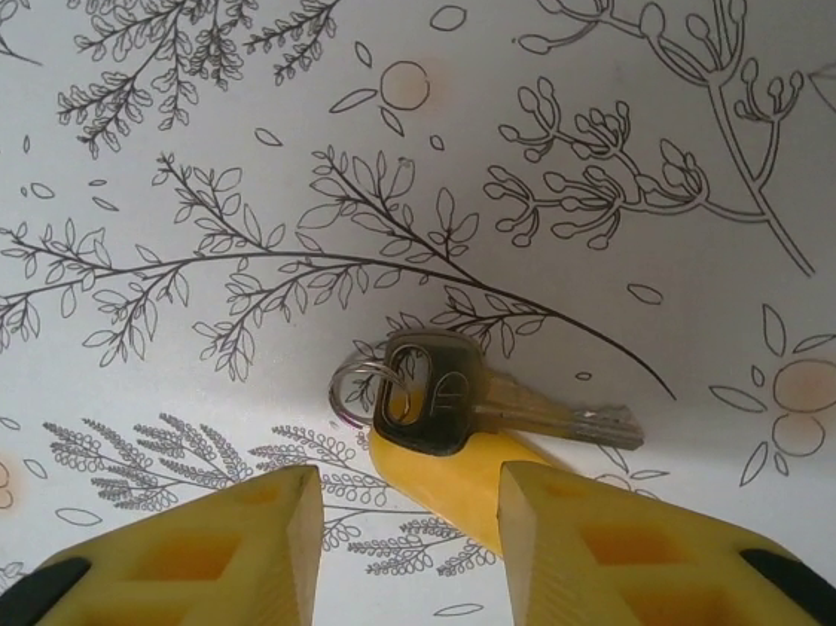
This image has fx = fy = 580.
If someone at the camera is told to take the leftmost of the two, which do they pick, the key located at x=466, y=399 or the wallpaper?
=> the wallpaper
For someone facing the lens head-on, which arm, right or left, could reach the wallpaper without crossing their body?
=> right
